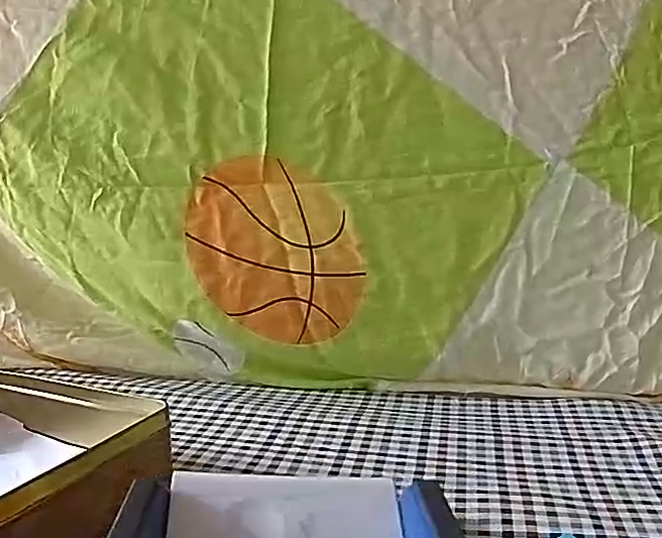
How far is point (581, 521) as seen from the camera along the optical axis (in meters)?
0.31

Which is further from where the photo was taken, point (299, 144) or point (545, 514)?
point (299, 144)

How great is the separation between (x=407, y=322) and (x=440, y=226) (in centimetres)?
8.4

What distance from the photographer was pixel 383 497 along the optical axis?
0.12 metres

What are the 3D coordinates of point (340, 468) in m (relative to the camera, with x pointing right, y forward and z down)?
(0.007, 0.391, 0.130)

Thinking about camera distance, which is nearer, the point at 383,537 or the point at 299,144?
the point at 383,537

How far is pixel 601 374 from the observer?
50.7 cm

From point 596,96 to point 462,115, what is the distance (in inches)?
4.80

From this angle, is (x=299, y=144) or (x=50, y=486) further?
(x=299, y=144)

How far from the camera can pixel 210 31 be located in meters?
0.50

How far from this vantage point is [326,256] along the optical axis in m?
0.51

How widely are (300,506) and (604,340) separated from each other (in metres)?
0.46

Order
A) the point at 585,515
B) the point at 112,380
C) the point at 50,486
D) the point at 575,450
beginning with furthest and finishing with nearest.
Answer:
the point at 112,380 > the point at 575,450 > the point at 585,515 > the point at 50,486

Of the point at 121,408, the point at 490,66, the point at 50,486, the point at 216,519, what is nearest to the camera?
the point at 216,519

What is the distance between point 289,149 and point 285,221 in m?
0.06

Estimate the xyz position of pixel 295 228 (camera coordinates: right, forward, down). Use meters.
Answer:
(-0.029, 0.512, -0.033)

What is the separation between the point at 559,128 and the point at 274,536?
0.47m

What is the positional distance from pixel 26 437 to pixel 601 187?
0.50 metres

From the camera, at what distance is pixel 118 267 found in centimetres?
53.3

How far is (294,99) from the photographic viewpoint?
501mm

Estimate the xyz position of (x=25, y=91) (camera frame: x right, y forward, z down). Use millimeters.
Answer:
(-278, 511, -172)

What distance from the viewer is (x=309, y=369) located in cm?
53.7

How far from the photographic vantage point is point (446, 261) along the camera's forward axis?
507 millimetres
